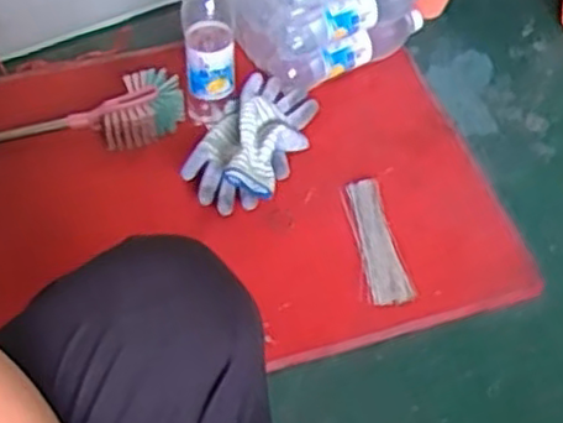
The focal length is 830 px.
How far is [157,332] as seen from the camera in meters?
0.436

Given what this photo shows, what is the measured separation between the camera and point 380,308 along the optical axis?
998 millimetres

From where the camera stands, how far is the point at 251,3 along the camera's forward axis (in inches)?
47.91

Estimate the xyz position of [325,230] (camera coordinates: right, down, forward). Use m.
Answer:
(0.055, 0.025, 1.063)

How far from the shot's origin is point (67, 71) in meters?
1.273

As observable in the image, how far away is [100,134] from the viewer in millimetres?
1169

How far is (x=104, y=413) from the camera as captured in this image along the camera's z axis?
1.452ft

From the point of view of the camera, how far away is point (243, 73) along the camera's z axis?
1184mm

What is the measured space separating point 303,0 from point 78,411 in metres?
0.783

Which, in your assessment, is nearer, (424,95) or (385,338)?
(385,338)

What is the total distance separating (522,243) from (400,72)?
316mm

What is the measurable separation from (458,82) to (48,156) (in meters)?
0.604

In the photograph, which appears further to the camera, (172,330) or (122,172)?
(122,172)

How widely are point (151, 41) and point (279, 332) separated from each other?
61.8 cm

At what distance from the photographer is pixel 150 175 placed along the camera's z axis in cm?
112.9

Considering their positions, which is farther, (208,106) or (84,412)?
(208,106)

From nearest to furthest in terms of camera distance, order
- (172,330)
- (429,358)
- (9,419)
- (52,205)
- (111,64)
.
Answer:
(9,419), (172,330), (429,358), (52,205), (111,64)

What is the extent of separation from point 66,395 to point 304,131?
74.7cm

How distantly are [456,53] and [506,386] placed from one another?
567 mm

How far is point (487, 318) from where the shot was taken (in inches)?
39.15

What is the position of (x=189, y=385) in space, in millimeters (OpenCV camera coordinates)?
(-50, 95, 448)

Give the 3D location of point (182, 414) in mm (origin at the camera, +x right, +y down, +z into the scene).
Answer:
(-55, 112, 451)

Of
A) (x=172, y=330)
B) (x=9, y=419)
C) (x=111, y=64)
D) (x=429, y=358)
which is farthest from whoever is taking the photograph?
(x=111, y=64)
